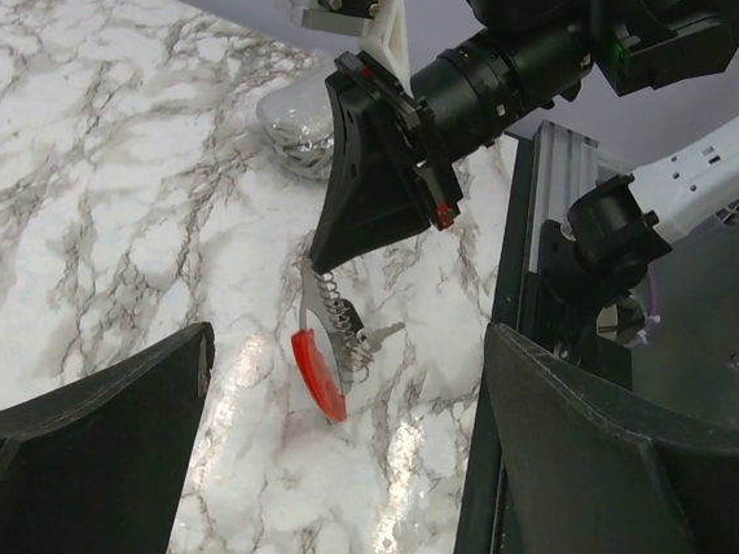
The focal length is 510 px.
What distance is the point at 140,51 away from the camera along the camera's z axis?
623mm

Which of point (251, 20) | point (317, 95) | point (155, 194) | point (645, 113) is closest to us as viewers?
point (155, 194)

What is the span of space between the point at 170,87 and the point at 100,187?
0.570ft

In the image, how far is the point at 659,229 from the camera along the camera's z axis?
0.444m

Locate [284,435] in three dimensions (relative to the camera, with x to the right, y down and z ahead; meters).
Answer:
(-0.070, 0.129, 0.413)

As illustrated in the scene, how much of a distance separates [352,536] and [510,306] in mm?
290

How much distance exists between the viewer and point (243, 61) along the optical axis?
66.3 cm

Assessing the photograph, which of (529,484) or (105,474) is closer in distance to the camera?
(105,474)

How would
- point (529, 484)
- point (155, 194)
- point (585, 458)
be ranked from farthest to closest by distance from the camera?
point (155, 194), point (529, 484), point (585, 458)

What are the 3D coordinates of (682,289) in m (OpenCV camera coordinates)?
(0.395, 0.015, 0.634)

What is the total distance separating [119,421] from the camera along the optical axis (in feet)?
0.311

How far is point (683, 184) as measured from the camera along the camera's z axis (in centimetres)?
43.0

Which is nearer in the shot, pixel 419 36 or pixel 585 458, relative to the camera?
pixel 585 458

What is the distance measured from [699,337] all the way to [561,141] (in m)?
0.328

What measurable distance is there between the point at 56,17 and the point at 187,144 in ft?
0.860

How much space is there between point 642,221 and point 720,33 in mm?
215

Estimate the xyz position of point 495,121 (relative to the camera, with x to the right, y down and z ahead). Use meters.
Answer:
(0.071, -0.088, 0.284)

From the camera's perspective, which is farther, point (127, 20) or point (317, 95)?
point (127, 20)

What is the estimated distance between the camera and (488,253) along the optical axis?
0.586 meters

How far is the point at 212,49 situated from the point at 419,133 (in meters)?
0.513

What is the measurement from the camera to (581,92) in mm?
704

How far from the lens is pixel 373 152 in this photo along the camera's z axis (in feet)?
0.912

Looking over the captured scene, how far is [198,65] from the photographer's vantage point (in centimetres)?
63.5
